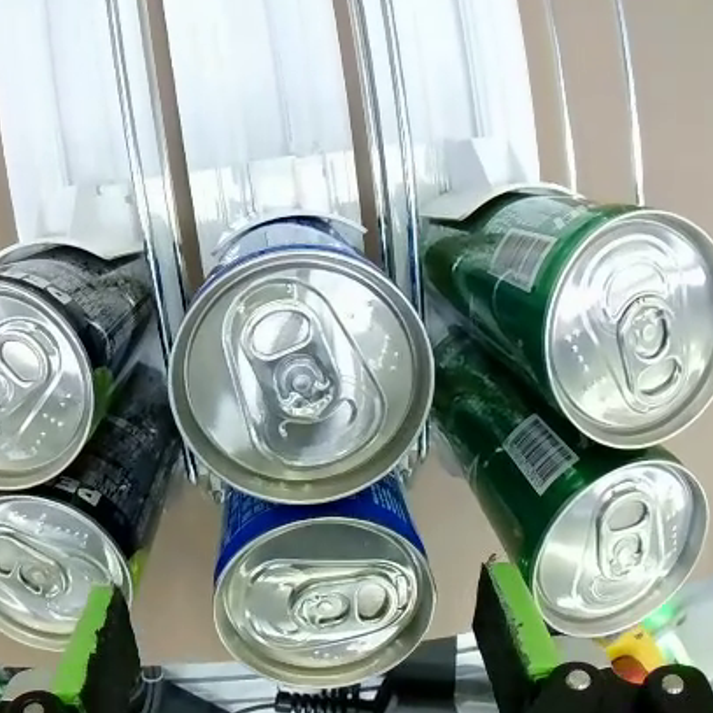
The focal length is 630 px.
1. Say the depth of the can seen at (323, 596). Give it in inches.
5.6 inches.
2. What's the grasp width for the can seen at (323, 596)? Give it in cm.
5.0 centimeters.
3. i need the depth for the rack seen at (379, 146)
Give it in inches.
8.9 inches.
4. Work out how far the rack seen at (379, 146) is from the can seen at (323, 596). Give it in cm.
17.6 centimeters.
